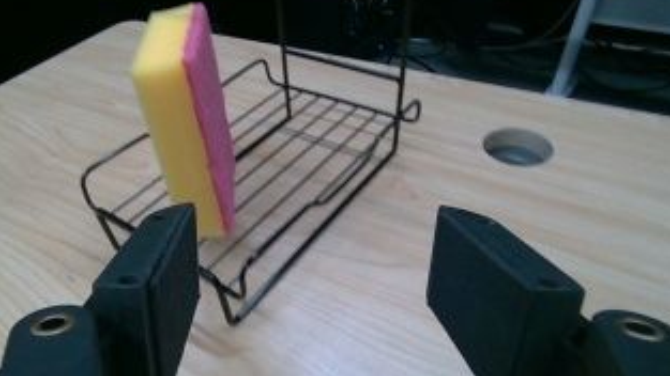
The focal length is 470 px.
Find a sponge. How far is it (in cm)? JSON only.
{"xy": [176, 67], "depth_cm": 19.9}
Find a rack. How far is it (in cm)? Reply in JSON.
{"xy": [313, 139], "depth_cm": 39.5}
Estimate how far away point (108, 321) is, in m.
0.07
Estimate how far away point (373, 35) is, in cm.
174.5
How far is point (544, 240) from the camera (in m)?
0.29
